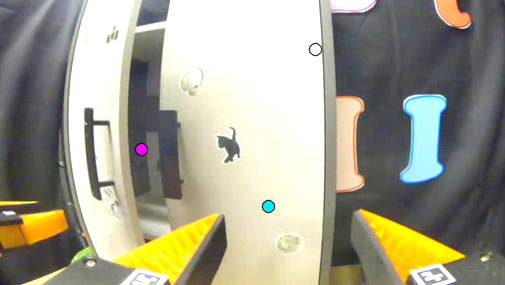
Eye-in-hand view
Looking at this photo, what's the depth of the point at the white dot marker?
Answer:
about 32.6 centimetres
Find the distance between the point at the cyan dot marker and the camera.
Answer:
about 37.6 centimetres
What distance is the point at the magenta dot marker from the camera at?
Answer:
about 73.1 centimetres
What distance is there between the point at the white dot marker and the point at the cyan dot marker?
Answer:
about 27.5 centimetres
